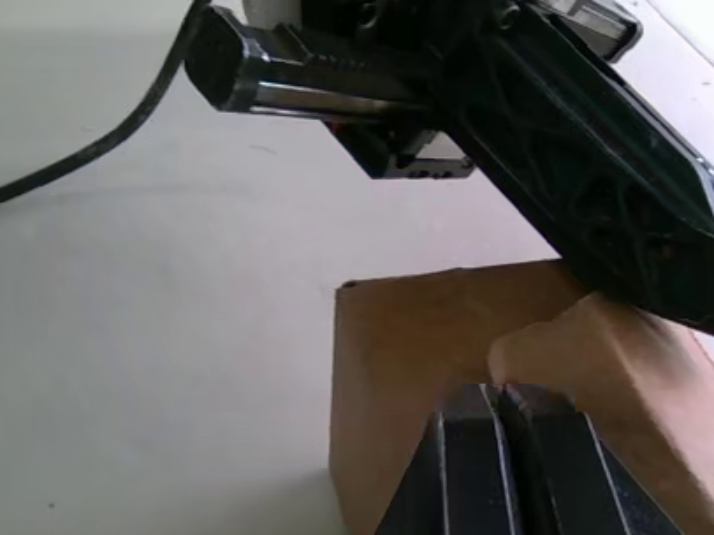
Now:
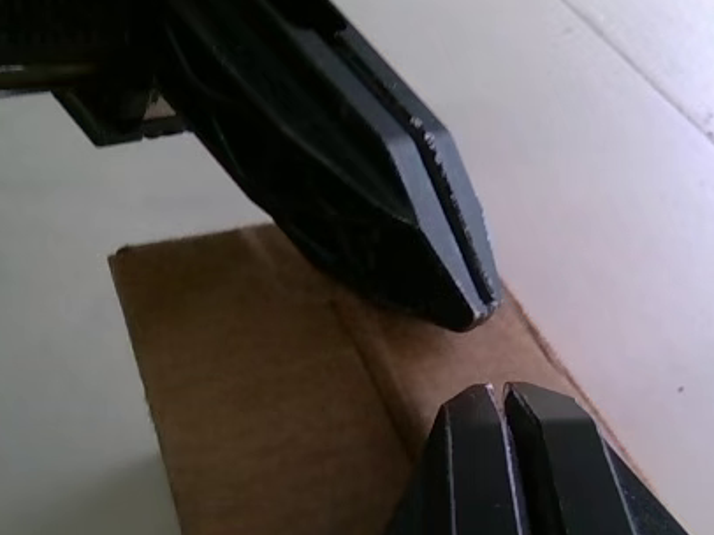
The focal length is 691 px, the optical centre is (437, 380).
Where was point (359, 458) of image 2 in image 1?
hidden
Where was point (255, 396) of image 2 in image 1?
hidden
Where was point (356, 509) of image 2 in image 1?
out of view
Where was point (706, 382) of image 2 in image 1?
out of view
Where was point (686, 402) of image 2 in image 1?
out of view
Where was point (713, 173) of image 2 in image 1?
out of view
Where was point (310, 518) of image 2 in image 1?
out of view
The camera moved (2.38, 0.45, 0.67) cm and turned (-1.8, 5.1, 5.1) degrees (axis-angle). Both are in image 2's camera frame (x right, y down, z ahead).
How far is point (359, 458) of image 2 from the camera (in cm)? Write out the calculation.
In image 1: hidden, so can't triangulate
Estimated depth ~ 10.6 cm
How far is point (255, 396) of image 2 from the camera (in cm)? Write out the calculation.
In image 1: hidden, so can't triangulate
Estimated depth ~ 11.1 cm
